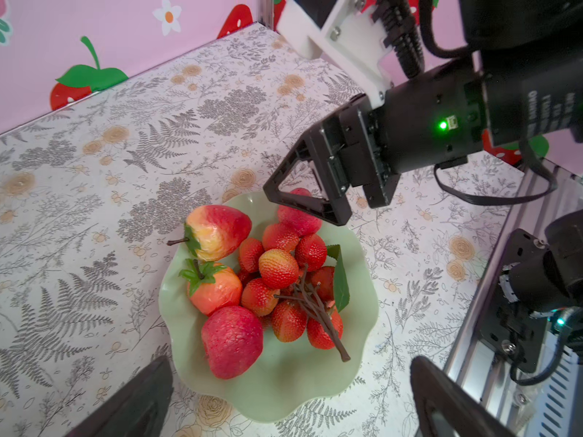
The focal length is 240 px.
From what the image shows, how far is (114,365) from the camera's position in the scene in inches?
10.30

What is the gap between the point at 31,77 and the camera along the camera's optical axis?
1.357 feet

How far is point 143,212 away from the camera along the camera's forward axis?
0.354 m

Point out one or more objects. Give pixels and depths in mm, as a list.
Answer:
- mint-green fruit bowl (360, 321): 247 mm

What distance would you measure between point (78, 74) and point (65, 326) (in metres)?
0.427

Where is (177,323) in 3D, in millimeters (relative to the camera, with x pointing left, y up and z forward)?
(109, -95, 235)

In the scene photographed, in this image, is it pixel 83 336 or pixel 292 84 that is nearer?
pixel 83 336

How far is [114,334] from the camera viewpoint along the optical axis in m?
0.276

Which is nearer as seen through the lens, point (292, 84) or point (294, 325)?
point (294, 325)

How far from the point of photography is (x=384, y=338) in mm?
294

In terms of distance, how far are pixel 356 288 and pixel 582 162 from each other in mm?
523

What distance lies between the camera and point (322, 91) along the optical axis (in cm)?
52.4

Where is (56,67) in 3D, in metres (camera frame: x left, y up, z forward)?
(0.402, 0.242, 0.432)

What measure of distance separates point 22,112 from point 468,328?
754 millimetres

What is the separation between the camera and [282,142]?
44.0 centimetres

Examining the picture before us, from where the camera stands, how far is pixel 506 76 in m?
0.124

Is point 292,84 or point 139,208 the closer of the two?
point 139,208

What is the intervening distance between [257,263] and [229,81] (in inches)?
16.25
